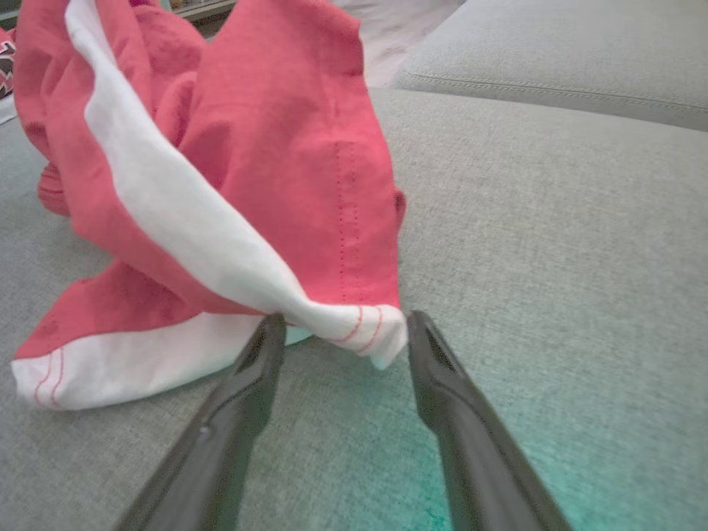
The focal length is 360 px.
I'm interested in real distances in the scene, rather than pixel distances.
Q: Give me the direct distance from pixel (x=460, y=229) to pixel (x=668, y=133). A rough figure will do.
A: About 20 cm
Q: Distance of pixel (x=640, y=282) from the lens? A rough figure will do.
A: About 14 cm
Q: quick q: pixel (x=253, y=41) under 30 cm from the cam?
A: Yep
